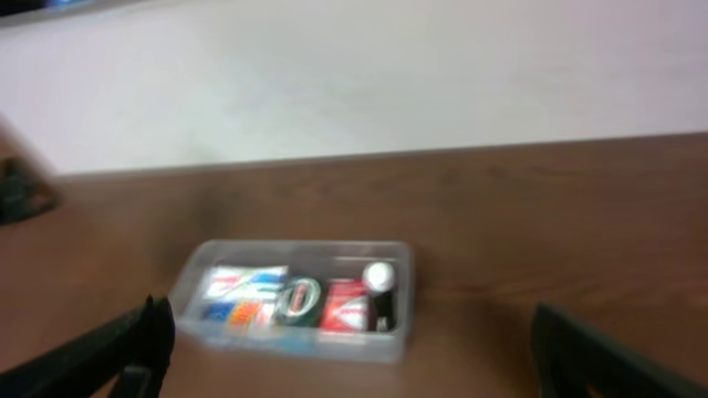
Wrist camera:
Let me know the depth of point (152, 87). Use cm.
The depth of point (152, 87) is 72.3 centimetres.
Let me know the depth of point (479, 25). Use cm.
The depth of point (479, 25) is 55.9 centimetres.
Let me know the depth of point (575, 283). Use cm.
The depth of point (575, 283) is 48.7 centimetres.
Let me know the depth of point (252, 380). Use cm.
The depth of point (252, 380) is 47.9 centimetres.
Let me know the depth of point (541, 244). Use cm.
The depth of point (541, 244) is 53.8 centimetres.
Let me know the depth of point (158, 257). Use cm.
The depth of point (158, 257) is 68.2 centimetres.
